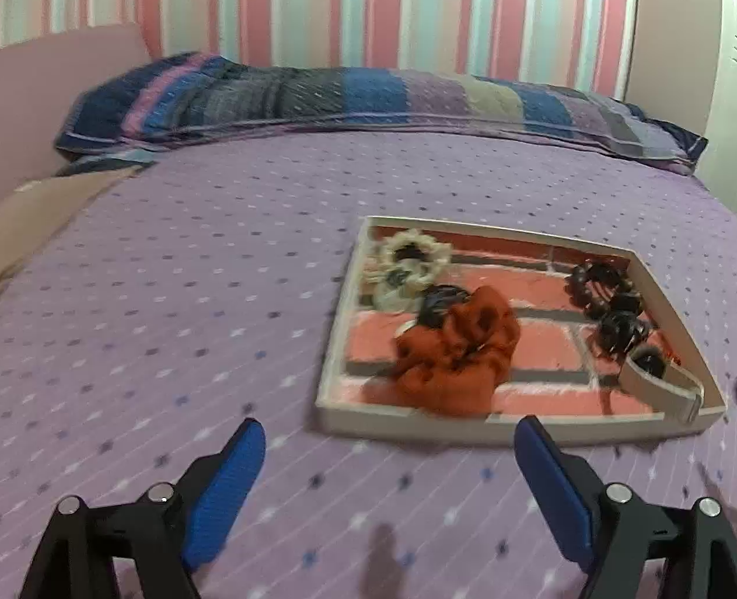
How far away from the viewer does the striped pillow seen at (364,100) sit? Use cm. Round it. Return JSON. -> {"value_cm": 84}
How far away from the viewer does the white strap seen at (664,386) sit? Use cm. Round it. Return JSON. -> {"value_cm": 18}
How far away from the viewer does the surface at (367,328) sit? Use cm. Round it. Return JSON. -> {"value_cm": 30}
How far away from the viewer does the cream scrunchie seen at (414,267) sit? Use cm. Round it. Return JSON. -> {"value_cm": 32}
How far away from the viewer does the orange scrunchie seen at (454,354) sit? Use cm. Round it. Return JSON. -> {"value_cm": 22}
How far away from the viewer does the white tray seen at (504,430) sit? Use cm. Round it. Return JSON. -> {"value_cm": 20}
